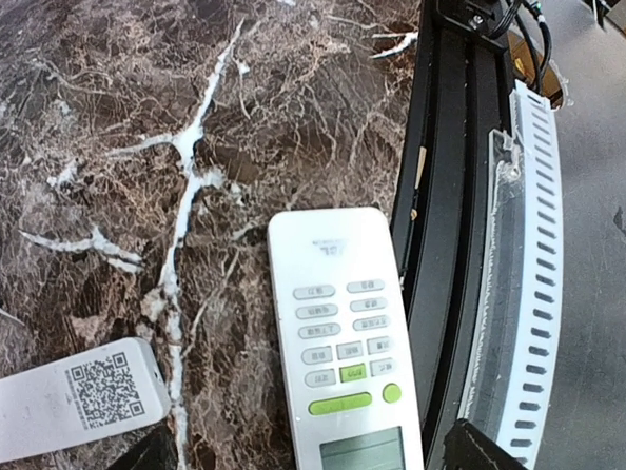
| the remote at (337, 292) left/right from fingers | 1 centimetre right |
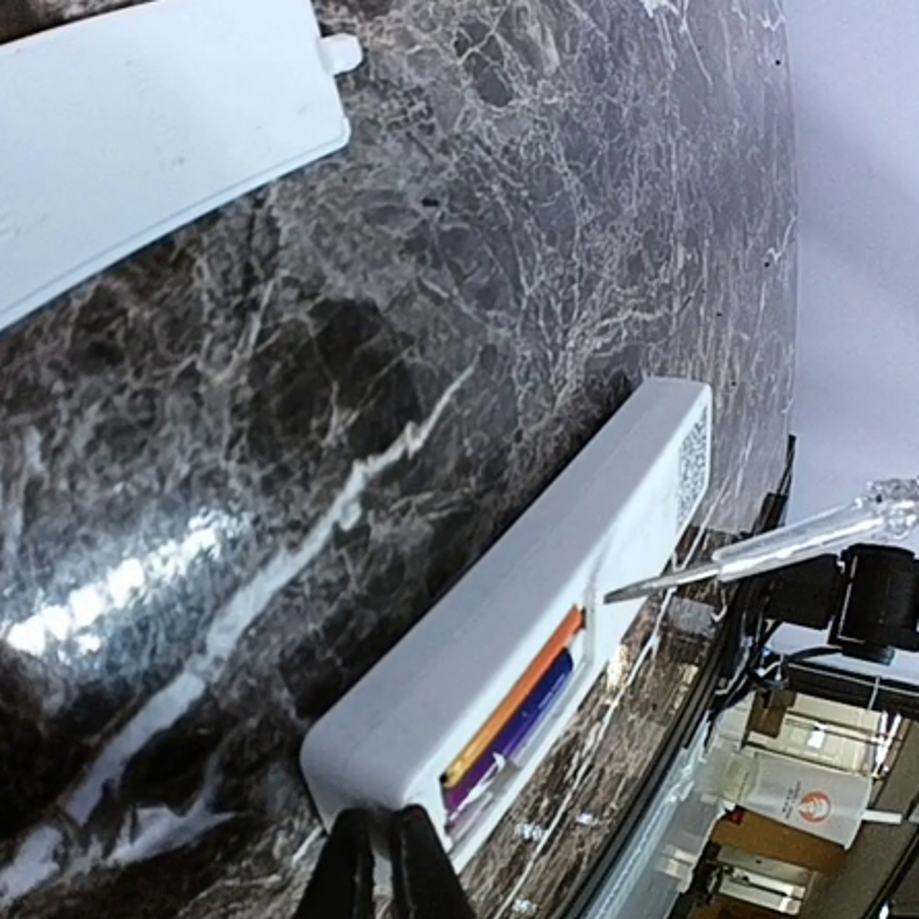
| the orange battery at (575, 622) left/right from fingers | 4 centimetres right |
